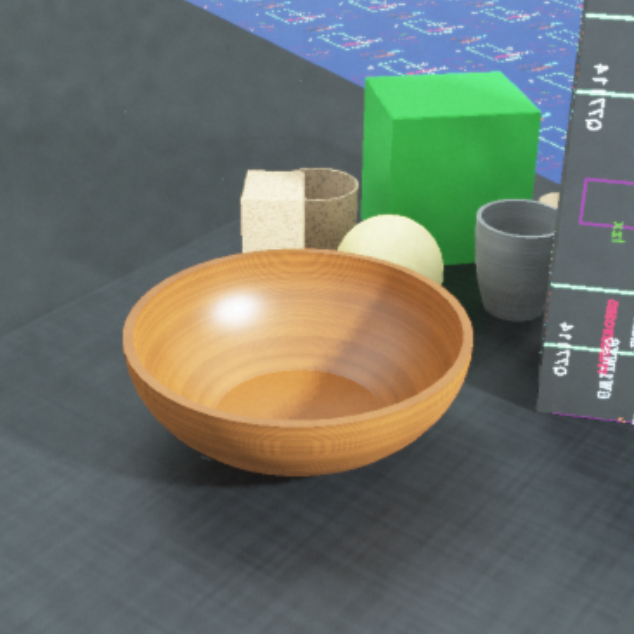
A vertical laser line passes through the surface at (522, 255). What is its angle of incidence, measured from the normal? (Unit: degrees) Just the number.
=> 88
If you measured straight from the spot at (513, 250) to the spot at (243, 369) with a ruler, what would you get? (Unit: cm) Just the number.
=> 15.0
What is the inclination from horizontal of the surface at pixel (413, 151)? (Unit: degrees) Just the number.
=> 90
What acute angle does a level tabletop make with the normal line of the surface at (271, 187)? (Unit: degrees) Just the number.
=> 90
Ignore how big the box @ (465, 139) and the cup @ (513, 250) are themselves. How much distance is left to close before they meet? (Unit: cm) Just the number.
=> 2.8
